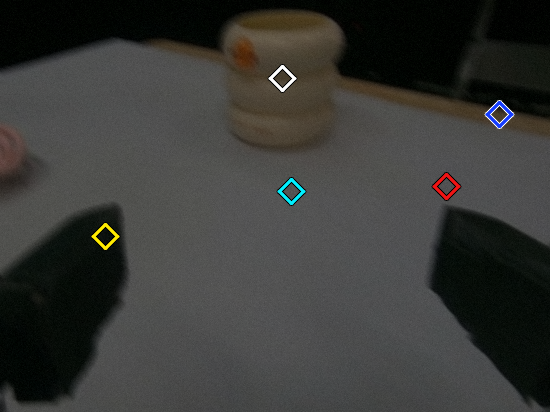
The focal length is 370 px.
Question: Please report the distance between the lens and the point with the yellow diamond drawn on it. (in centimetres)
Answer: 7.8 centimeters.

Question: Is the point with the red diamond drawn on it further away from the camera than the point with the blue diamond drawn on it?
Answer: No.

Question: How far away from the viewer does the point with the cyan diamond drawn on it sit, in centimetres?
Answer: 29.0 centimeters.

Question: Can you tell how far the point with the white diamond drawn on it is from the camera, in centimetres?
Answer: 29.8 centimeters.

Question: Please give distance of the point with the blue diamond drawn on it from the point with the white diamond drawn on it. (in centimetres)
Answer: 29.9 centimeters.

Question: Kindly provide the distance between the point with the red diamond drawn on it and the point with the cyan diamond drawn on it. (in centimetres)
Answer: 11.8 centimeters.

